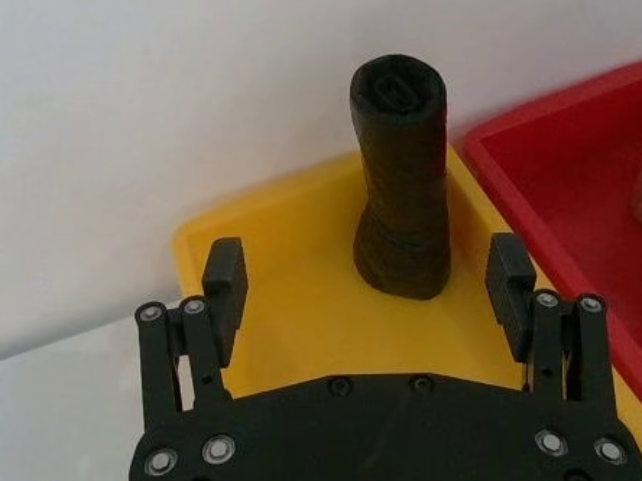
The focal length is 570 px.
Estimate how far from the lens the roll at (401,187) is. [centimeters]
27.5
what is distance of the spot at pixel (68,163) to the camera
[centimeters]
31.6
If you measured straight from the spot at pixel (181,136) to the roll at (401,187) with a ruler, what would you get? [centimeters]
13.1
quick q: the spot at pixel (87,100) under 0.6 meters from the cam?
yes
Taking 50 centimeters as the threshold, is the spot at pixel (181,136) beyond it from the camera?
no
